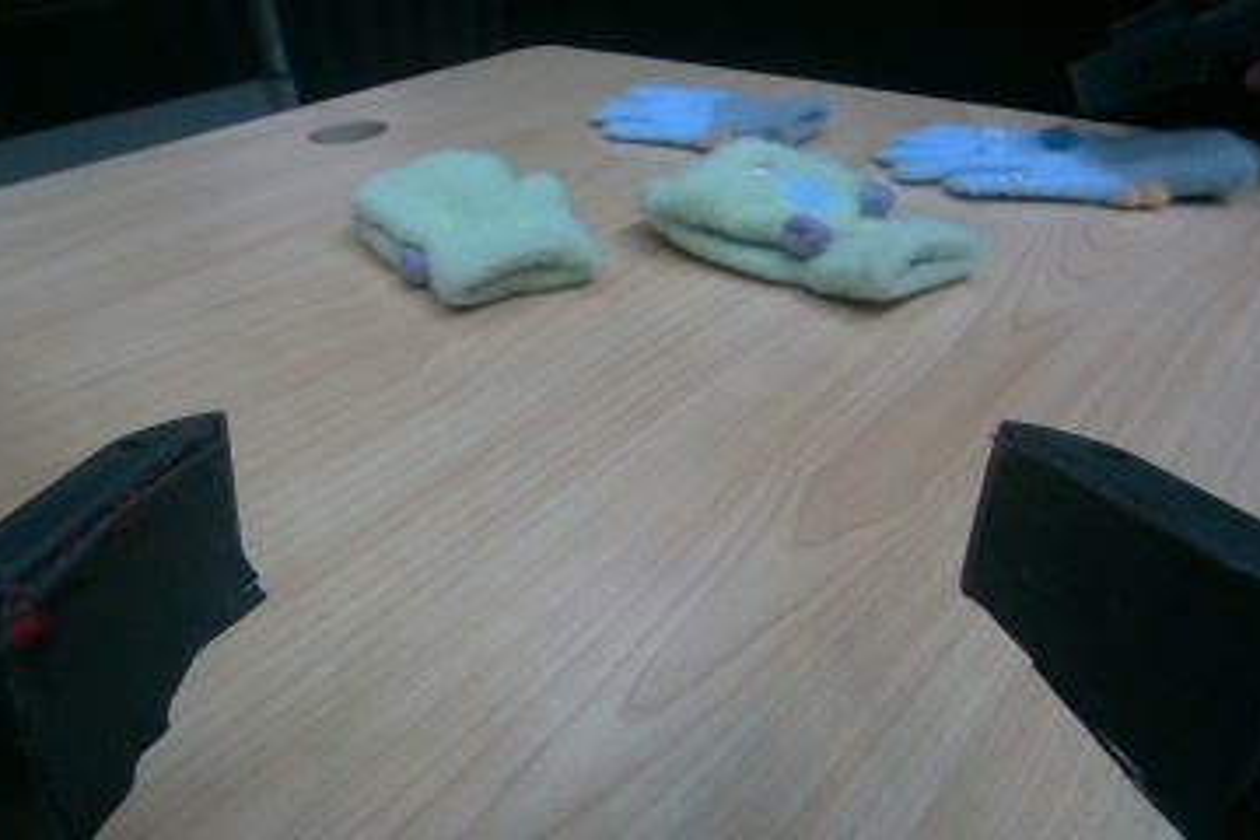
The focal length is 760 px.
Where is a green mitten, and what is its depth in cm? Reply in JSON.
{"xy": [474, 232], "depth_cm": 28.4}
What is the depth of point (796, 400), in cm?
21.8
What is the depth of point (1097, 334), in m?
0.236
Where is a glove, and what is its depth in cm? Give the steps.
Position in the image: (694, 117)
Edge pixels: (593, 112), (823, 125)
Size in the image = √((823 − 593)² + (125 − 112)²) = 230 px
Actual size ≈ 13.0 cm
Distance from the camera = focal length × actual size / size in the image = 760 × 13.0 / 230 = 43.0 cm
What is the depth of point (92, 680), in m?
0.066
